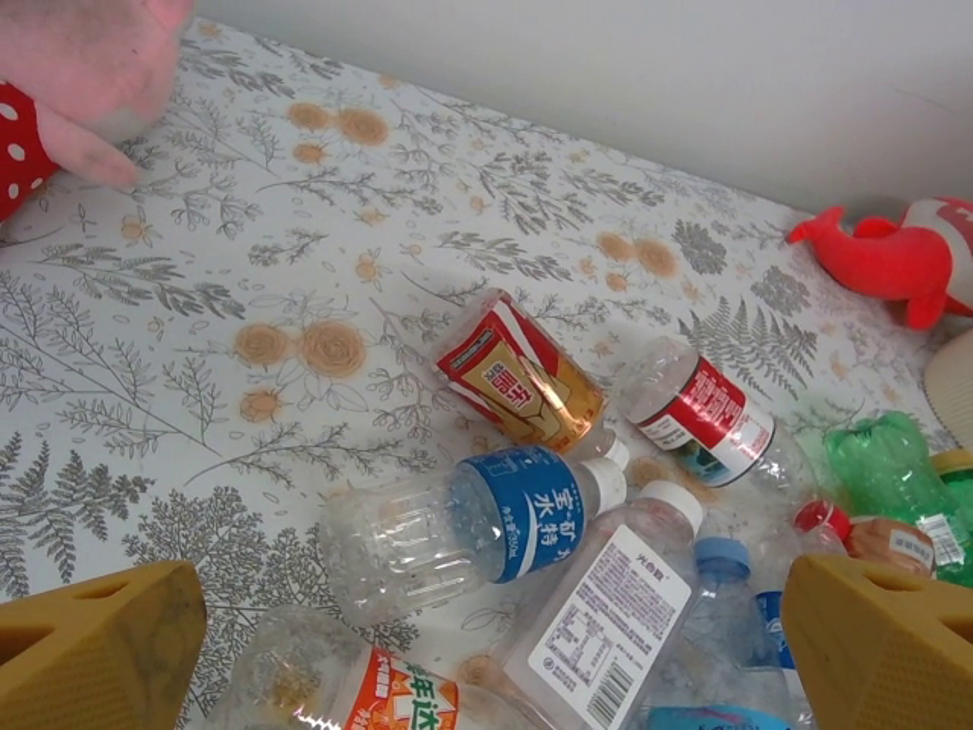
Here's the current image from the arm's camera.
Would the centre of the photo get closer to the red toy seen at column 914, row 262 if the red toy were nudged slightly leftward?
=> Yes.
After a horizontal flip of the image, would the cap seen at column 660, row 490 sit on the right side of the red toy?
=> Yes.
